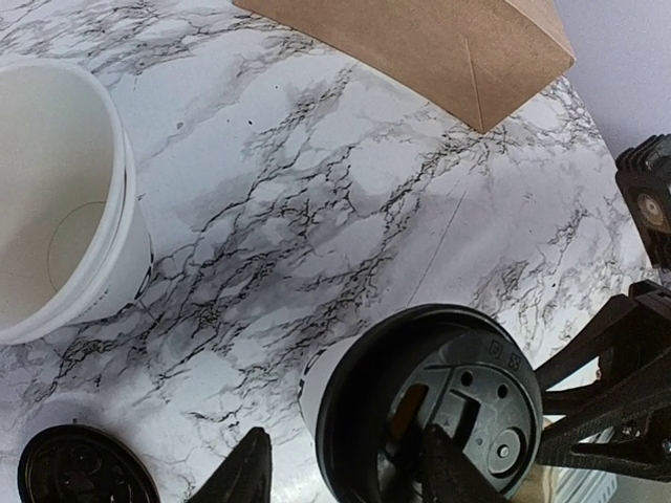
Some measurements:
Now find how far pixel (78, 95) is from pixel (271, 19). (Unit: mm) 231 mm.
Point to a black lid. (419, 397)
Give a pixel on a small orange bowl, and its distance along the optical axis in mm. I don't see any small orange bowl in this image.
